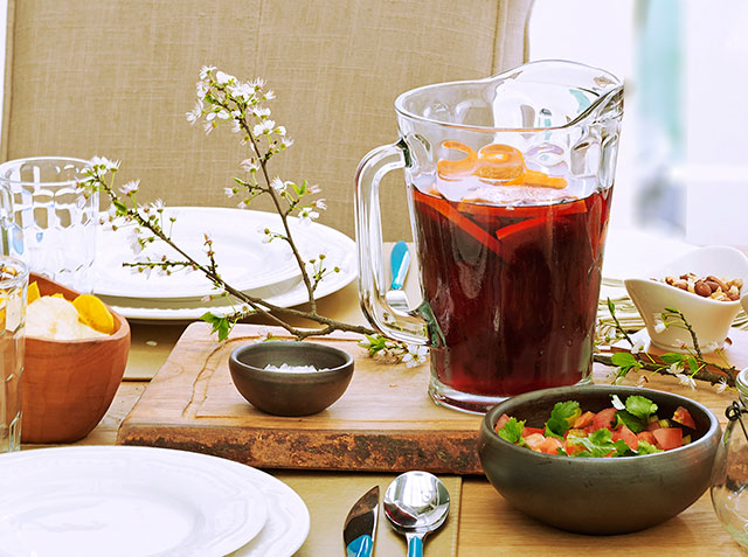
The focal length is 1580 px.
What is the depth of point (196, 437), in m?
1.059
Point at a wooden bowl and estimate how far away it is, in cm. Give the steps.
Position in the image: (69, 378)
Edge pixels: (47, 441), (77, 293)
Size in pixels = sqrt((77 - 47)**2 + (441 - 293)**2) = 151 px
Real size ~ 10.1 cm
Distance from the camera = focal length * real size / size in pixels = 1580 * 10.1 / 151 = 105.7 cm
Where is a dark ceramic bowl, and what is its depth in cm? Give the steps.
Position in the image: (597, 477)
Edge pixels: (480, 460), (710, 470)
Size in pixels = sqrt((710 - 480)**2 + (470 - 460)**2) = 230 px
Real size ~ 13.4 cm
Distance from the camera = focal length * real size / size in pixels = 1580 * 13.4 / 230 = 92.1 cm
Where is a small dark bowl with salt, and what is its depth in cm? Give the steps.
Position in the image: (290, 376)
Edge pixels: (231, 374), (350, 377)
Size in pixels = sqrt((350 - 231)**2 + (377 - 374)**2) = 119 px
Real size ~ 8.0 cm
Distance from the camera = focal length * real size / size in pixels = 1580 * 8.0 / 119 = 106.2 cm
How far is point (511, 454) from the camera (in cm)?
92.9
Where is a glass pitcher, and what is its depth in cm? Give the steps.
Position in the image: (499, 225)
Edge pixels: (471, 411), (527, 64)
Size in pixels = sqrt((527 - 471)**2 + (411 - 64)**2) = 351 px
Real size ~ 24.1 cm
Distance from the camera = focal length * real size / size in pixels = 1580 * 24.1 / 351 = 108.5 cm
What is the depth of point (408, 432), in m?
1.049
